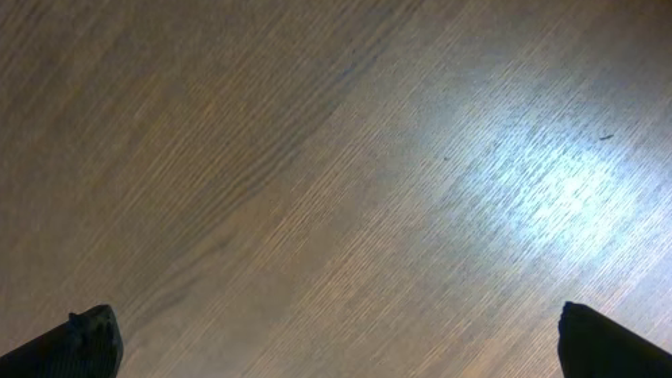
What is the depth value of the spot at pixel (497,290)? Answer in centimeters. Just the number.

34.3

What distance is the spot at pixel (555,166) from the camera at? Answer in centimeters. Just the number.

32.1

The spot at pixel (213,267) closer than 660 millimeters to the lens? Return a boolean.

true

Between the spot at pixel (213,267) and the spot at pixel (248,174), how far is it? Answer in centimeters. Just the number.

7.1

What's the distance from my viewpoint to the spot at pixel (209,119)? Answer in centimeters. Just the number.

27.8

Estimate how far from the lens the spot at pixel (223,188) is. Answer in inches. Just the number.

11.5

